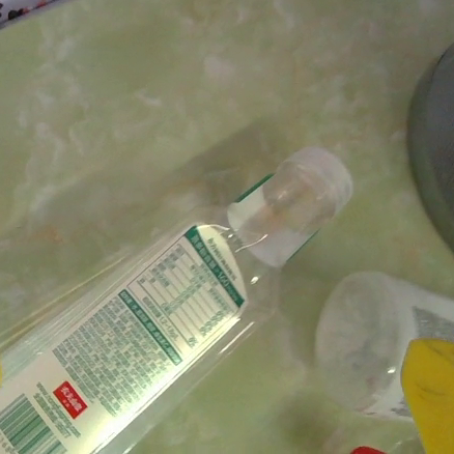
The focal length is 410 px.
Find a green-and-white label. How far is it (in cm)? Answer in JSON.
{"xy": [106, 368], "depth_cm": 15.0}
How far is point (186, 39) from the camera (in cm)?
26.8
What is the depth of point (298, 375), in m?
0.23
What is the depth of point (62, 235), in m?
0.22
